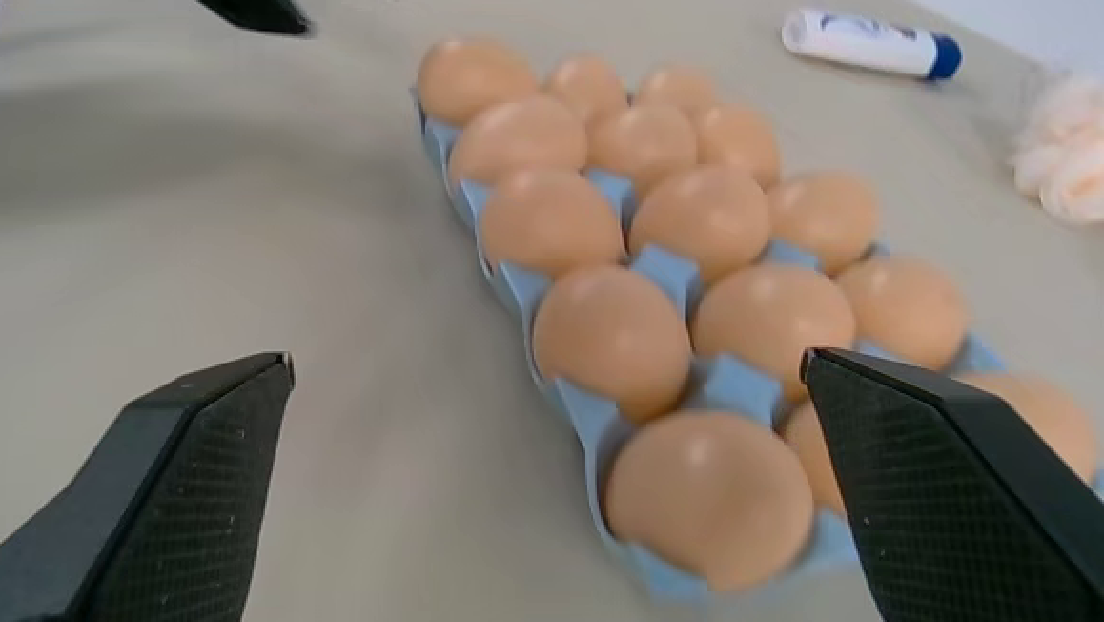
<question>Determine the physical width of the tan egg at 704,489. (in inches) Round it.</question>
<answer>2 inches.</answer>
